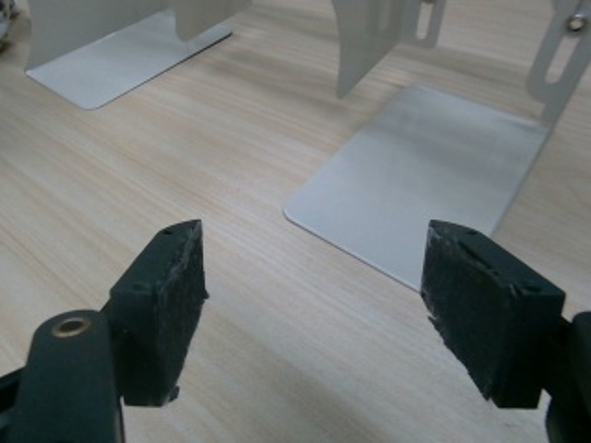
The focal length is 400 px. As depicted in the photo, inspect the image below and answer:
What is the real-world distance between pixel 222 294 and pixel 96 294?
0.052 meters

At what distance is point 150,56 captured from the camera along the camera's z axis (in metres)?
0.296

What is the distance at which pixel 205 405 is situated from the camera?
0.132m

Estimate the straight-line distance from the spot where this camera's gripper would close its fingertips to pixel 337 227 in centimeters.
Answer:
7.1

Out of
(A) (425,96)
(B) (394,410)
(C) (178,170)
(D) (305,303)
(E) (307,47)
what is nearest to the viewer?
(B) (394,410)

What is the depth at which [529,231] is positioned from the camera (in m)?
0.178

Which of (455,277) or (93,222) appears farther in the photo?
(93,222)

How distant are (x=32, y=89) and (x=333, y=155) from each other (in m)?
0.220

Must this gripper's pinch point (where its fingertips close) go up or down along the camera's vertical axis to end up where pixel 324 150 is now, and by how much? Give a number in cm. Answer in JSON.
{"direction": "up", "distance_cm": 4.5}

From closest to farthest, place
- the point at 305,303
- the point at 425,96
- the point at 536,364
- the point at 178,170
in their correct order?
the point at 536,364 < the point at 305,303 < the point at 178,170 < the point at 425,96

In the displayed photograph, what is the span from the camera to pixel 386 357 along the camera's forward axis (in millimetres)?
142

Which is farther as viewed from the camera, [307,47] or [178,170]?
[307,47]

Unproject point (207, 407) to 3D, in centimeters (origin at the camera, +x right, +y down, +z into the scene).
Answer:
(-2.9, 6.2, 13.2)

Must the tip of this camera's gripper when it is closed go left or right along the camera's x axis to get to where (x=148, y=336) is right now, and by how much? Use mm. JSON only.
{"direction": "left", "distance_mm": 28}

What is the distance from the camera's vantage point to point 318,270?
0.167 metres

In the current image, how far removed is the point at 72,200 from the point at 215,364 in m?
0.118

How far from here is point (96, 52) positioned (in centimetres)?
30.4

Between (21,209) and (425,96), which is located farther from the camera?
(425,96)

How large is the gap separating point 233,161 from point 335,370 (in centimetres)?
12.2

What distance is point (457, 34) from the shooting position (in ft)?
1.002

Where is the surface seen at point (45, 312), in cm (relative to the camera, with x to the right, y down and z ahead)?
(-10.0, 3.7, 15.6)

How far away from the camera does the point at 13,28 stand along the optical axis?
0.342 metres

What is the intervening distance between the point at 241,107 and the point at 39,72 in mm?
164

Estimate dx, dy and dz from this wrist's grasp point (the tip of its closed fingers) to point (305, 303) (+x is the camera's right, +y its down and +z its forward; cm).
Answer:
(0.0, 2.6, 4.4)

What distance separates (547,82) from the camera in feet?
0.794

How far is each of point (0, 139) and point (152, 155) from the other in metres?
0.101

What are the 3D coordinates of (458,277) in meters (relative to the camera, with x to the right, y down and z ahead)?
(0.033, 0.011, 0.083)
